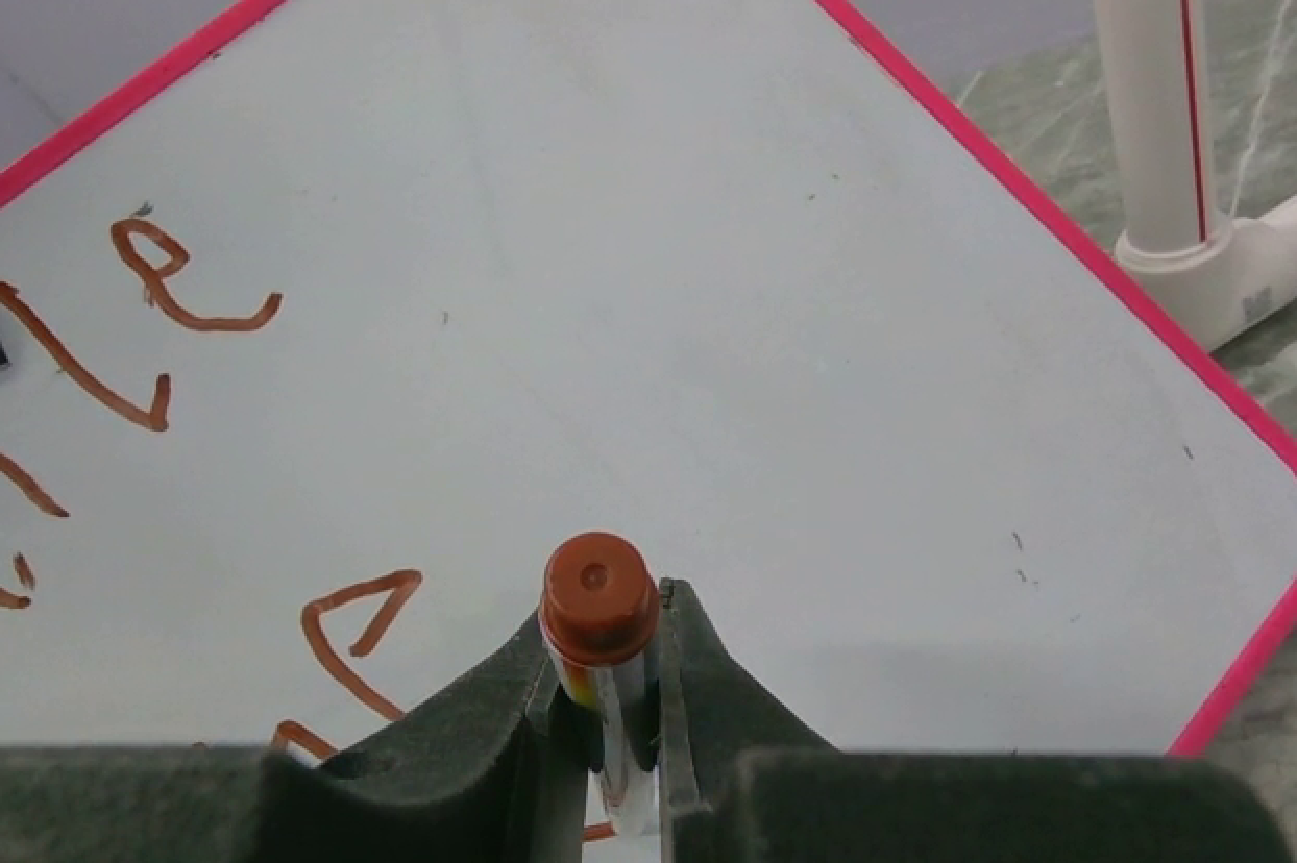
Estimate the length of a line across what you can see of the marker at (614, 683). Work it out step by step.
True size ≈ 1.0 cm
Edge pixels: (561, 683), (655, 683)
Apparent size = 655 - 561 = 94 px
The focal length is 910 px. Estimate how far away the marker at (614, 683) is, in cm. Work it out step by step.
Distance = focal length × true size / apparent size = 910 × 1.0 / 94 = 9.7 cm
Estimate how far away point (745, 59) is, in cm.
22.4
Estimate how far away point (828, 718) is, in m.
0.198
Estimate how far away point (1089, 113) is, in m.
0.435
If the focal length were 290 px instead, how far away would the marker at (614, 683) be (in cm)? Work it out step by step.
Distance = focal length × true size / apparent size = 290 × 1.0 / 94 = 3.1 cm
